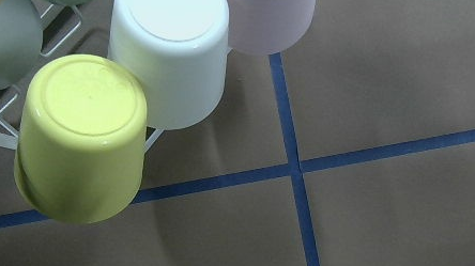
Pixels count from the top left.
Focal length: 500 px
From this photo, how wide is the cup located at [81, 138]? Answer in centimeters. 6.1
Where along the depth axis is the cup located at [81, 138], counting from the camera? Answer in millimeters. 238
